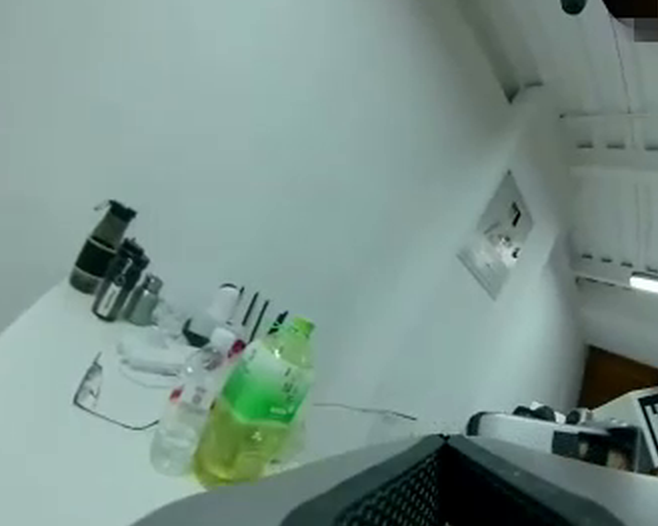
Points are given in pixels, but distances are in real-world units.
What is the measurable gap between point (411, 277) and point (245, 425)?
111.0cm

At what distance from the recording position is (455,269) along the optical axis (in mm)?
1344

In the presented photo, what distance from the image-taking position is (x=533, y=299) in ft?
7.331

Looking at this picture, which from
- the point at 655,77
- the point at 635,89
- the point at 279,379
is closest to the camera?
the point at 279,379

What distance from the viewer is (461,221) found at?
4.484ft

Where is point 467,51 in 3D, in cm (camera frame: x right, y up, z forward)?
(65.3, 118.9, 136.9)

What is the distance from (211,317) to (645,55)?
226.3cm

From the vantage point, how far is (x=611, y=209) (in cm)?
178.8

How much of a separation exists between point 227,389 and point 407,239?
1.136 meters

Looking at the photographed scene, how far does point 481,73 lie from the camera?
4.697 feet

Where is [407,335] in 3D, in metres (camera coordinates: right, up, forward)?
(0.332, -0.320, 1.285)

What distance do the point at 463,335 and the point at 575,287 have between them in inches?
97.63

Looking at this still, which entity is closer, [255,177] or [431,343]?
[255,177]

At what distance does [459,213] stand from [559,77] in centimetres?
116.1

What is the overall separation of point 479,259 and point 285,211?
3.129ft

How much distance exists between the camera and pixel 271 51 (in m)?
1.032

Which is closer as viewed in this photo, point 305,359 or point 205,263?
point 305,359

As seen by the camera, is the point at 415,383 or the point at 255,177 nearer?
the point at 255,177

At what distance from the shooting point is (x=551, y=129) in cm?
152.9

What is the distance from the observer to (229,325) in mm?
1006

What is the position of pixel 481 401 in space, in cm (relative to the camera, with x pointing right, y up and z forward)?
(95.2, -92.4, 168.5)

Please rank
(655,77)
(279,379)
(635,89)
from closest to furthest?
(279,379) → (655,77) → (635,89)

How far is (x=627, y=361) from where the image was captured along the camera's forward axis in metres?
3.043
